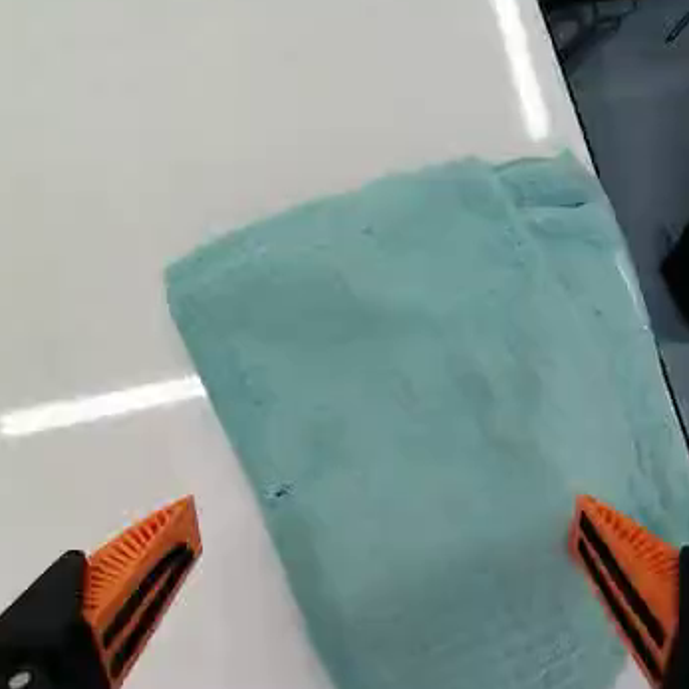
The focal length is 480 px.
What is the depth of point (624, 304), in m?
0.225
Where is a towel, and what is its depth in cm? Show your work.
Location: (425, 354)
Edges: (269, 531), (658, 370)
Apparent size = sqrt((658 - 269)^2 + (531 - 370)^2) = 421 px
True size ≈ 19.5 cm
Distance = focal length * true size / apparent size = 480 * 19.5 / 421 = 22.2 cm
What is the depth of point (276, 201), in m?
0.241
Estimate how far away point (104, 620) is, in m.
0.120
